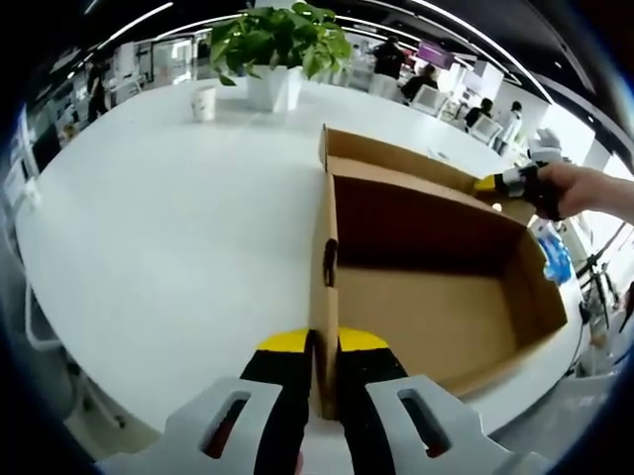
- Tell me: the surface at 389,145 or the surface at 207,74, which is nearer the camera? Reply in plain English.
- Comparing how far the surface at 389,145 and the surface at 207,74 are from the camera, the nearer is the surface at 389,145.
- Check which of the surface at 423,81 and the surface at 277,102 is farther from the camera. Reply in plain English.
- Of the surface at 423,81 and the surface at 277,102, the more remote from the camera is the surface at 423,81.
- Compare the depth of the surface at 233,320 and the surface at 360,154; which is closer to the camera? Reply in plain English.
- Between the surface at 233,320 and the surface at 360,154, the one closer to the camera is the surface at 233,320.
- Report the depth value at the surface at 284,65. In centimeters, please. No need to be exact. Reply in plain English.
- From where the picture was taken, the surface at 284,65 is about 34 cm away.
